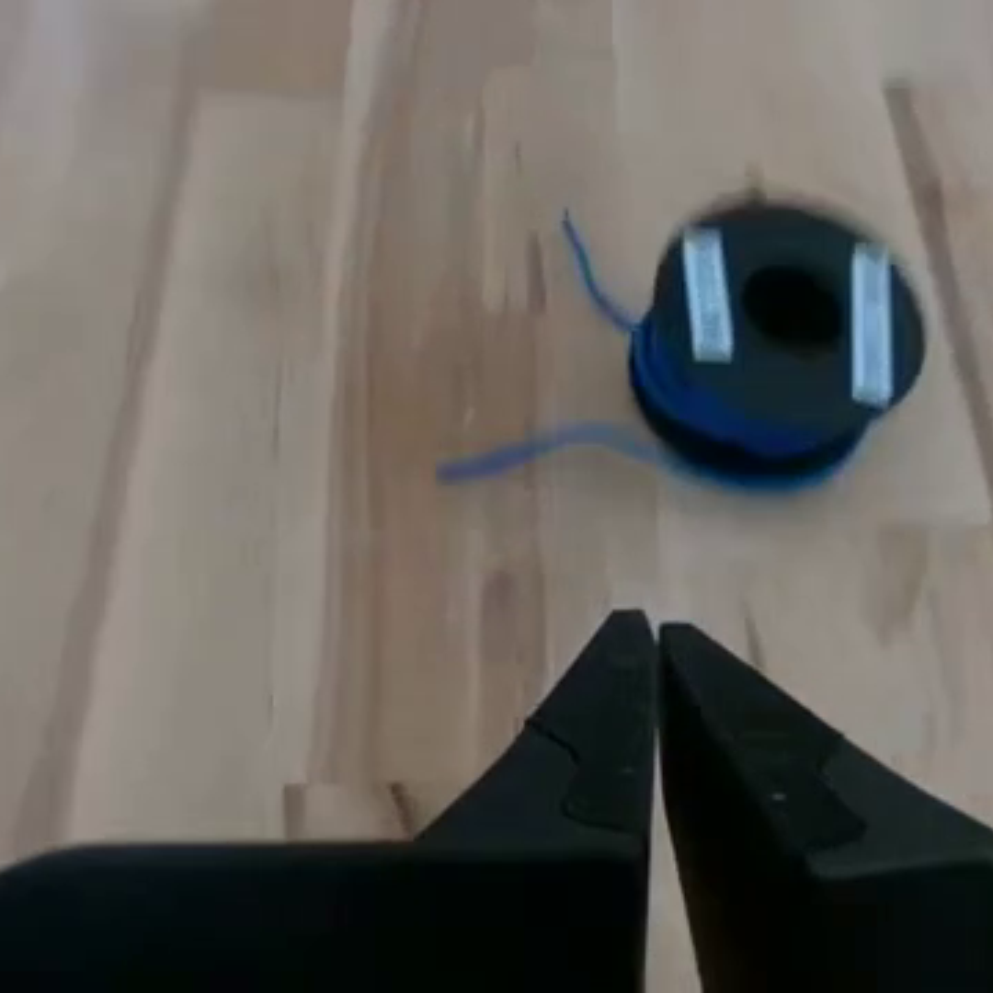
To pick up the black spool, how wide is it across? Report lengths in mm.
~63 mm

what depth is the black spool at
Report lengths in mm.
~204 mm

